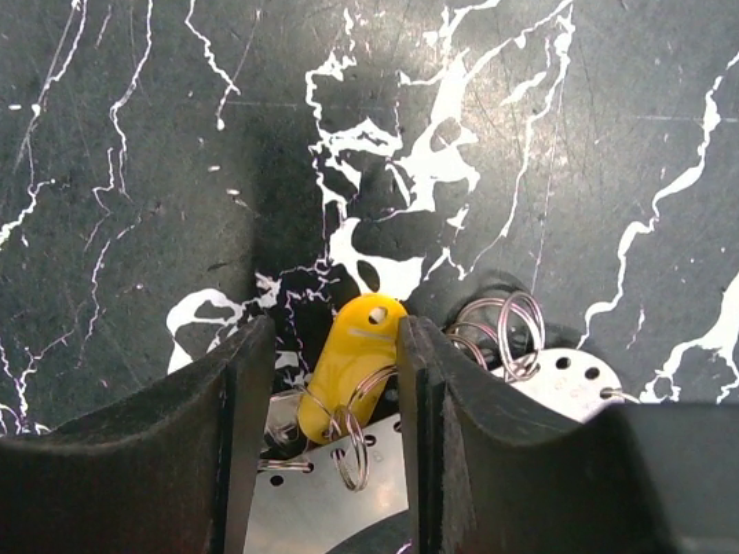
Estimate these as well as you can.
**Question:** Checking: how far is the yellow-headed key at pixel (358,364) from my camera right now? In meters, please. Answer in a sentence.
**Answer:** In camera coordinates, the yellow-headed key at pixel (358,364) has a depth of 0.148 m.

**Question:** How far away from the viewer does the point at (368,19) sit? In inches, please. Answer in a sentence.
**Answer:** The range from the camera to the point at (368,19) is 5.2 in.

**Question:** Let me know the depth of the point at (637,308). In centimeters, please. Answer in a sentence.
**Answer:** Looking through the camera, the point at (637,308) is about 15.4 cm away.

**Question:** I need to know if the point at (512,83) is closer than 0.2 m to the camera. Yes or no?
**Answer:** yes

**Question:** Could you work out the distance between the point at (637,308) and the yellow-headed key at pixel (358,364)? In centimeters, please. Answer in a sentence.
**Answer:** The actual distance between the point at (637,308) and the yellow-headed key at pixel (358,364) is close to 8.1 cm.

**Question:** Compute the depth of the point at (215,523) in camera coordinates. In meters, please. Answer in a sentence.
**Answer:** The estimated depth of the point at (215,523) from the camera is 0.083 m.

